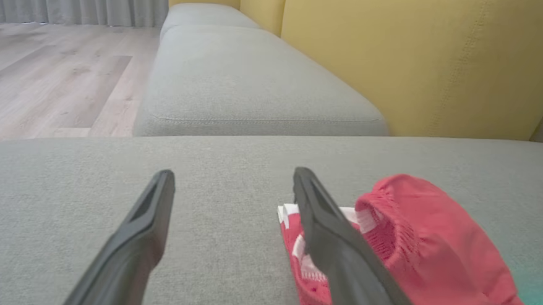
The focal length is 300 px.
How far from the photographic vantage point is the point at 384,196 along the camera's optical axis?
23.3 cm

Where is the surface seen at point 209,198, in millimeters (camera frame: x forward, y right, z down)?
(304, -64, 47)

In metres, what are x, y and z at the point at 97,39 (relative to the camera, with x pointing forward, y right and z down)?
(2.549, -1.578, -1.034)

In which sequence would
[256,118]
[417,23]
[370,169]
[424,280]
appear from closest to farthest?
[424,280], [370,169], [256,118], [417,23]

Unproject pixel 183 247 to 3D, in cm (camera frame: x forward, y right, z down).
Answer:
(24.7, -7.4, 8.0)

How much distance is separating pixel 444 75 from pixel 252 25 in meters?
1.318

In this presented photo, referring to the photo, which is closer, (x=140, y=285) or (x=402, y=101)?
(x=140, y=285)

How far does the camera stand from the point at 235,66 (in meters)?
0.788

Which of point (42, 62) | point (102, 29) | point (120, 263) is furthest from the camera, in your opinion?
point (102, 29)

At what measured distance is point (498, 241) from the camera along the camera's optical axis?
1.015 ft

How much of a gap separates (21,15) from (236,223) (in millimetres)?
4079

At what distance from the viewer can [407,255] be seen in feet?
0.640

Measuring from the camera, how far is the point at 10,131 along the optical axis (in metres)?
1.047

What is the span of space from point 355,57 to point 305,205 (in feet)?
2.987

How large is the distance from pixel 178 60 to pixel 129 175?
59.0cm

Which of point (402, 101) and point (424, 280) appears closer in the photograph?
point (424, 280)

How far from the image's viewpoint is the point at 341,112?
678 millimetres

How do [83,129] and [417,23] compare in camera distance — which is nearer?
[417,23]

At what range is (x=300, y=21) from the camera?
1.328 meters

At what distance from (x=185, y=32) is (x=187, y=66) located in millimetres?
509

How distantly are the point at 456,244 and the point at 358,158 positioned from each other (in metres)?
0.189

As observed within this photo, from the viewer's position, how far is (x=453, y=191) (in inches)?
14.79

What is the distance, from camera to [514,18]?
58.2 centimetres
